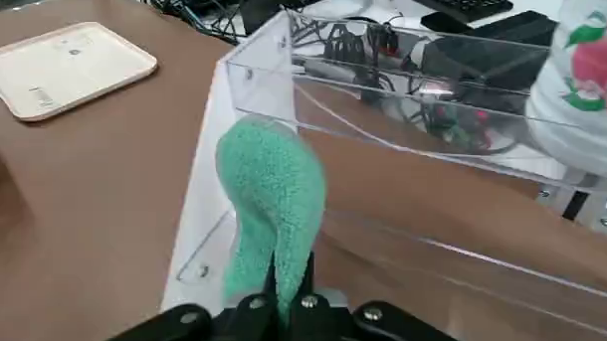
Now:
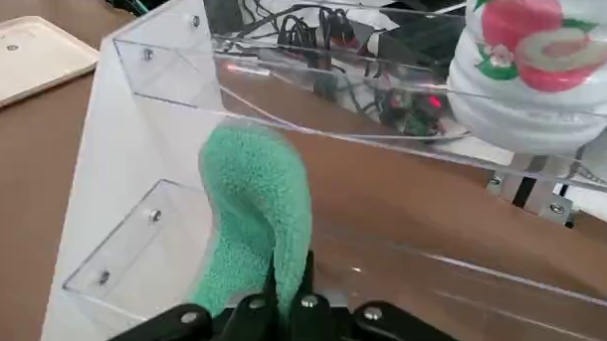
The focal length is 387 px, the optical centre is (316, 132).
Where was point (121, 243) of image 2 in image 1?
[217, 241]
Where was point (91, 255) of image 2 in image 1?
[196, 251]
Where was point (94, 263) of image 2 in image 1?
[197, 259]
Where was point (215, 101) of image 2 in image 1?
[290, 113]
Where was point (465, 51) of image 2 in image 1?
[551, 83]
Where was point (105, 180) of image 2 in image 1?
[211, 185]
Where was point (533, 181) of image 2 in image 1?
[585, 195]
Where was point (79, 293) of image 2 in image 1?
[186, 284]
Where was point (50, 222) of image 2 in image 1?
[123, 217]
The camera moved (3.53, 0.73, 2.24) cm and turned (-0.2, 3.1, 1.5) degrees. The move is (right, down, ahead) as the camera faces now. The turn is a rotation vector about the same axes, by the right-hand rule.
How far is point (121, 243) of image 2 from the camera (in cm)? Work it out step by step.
In image 1: (217, 241)
Lens distortion: small
With the camera's turn undone = (217, 241) rotated by (0.2, -3.1, -1.5) degrees = (197, 244)
Shift in x = 197 − 121 = 76 px
Pixels from centre = 197 − 316 = -119 px
Depth = (focal length × move right − pixels from centre × move ahead) / shift = (387 × 3.53 − (-119) × 2.24) / 76 = (1366.11 − (-266.56)) / 76 = 1632.67 / 76 = 21.5 cm
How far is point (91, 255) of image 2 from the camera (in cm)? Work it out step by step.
In image 1: (196, 251)
Lens distortion: small
With the camera's turn undone = (196, 251) rotated by (0.2, -3.1, -1.5) degrees = (176, 255)
Shift in x = 176 − 91 = 85 px
Pixels from centre = 176 − 316 = -140 px
Depth = (focal length × move right − pixels from centre × move ahead) / shift = (387 × 3.53 − (-140) × 2.24) / 85 = (1366.11 − (-313.6)) / 85 = 1679.71 / 85 = 19.8 cm
